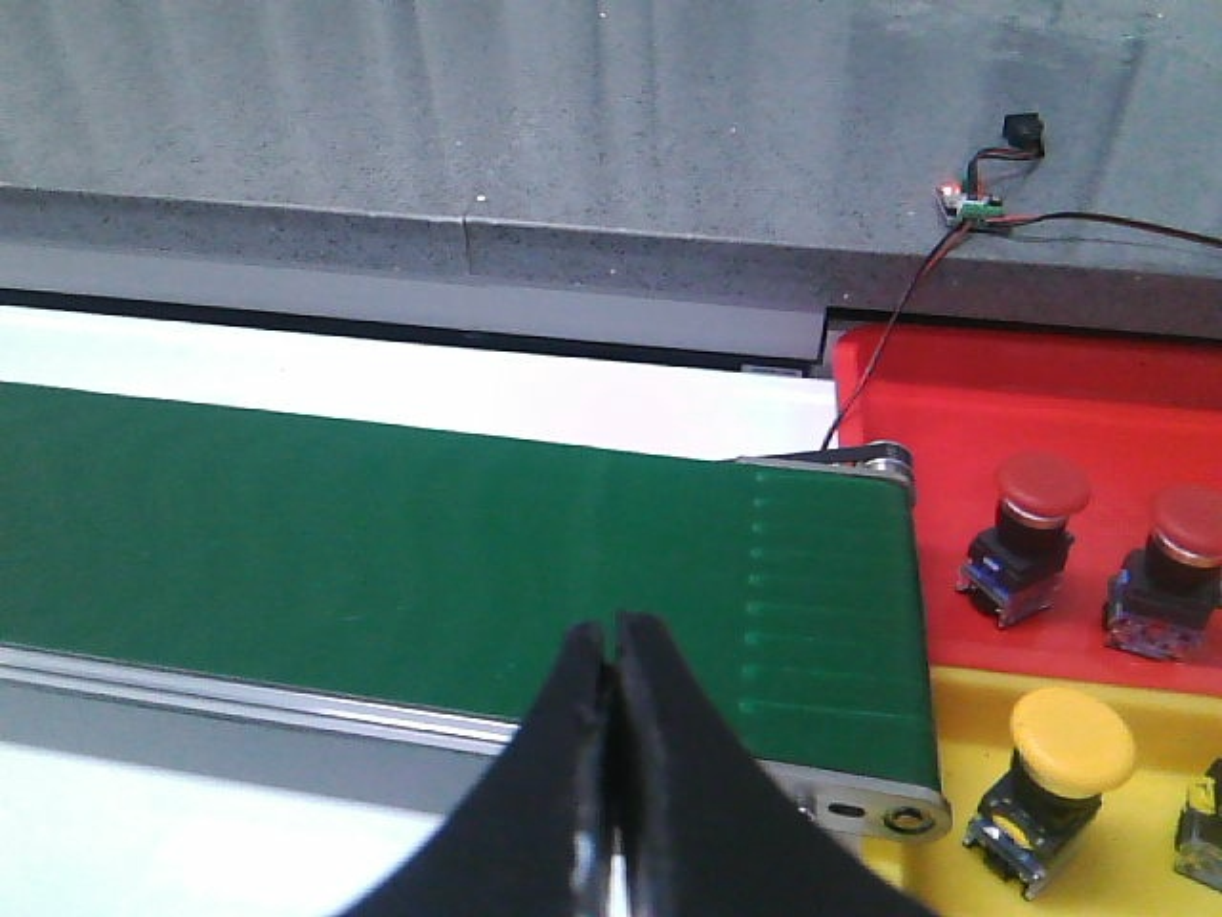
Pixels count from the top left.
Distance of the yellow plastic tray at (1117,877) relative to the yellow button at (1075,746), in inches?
3.4 in
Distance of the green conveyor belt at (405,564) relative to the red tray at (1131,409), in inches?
17.1 in
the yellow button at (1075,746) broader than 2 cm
yes
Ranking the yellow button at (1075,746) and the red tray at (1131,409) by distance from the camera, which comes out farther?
the red tray
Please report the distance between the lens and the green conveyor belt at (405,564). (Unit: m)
0.381 m
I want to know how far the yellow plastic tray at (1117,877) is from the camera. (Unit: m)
0.348 m
